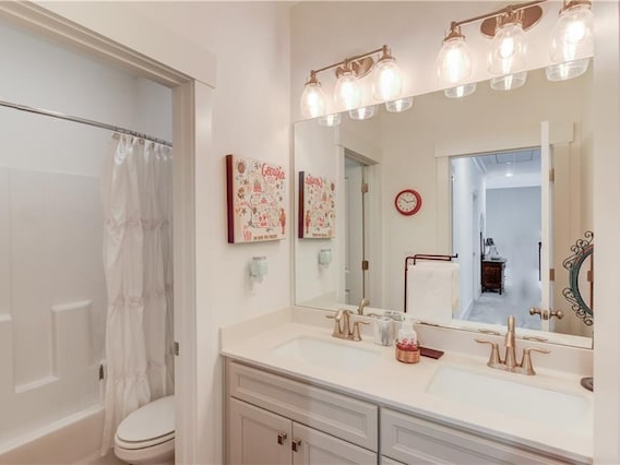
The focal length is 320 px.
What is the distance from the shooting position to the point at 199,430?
137 centimetres

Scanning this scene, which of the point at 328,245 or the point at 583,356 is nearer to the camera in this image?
the point at 583,356

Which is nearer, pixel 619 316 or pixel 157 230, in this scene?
pixel 619 316

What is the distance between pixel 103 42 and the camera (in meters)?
1.02

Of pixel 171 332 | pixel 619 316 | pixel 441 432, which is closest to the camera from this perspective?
pixel 619 316

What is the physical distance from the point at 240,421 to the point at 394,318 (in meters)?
0.85

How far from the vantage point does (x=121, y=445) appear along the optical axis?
148 cm

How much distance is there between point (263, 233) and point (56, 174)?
147 centimetres

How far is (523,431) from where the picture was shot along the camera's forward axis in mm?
883

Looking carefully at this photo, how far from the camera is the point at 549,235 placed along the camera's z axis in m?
1.33

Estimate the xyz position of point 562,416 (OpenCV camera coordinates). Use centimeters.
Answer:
(86, 63, 110)

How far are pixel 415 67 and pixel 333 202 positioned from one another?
797mm

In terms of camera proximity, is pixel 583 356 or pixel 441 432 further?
pixel 583 356

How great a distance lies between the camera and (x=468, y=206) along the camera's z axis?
1535 mm

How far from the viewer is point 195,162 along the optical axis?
4.37 ft

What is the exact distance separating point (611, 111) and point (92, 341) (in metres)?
2.69

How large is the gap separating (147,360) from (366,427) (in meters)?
1.51

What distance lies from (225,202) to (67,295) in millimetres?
1403

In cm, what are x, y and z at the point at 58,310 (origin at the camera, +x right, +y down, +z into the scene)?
(-159, 49, 198)

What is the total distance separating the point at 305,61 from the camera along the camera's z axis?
1863 millimetres

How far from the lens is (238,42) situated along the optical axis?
1.56m

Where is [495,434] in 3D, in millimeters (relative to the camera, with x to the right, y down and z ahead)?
(511, 561, 894)

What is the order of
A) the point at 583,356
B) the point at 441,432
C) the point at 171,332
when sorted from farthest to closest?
the point at 171,332 > the point at 583,356 > the point at 441,432
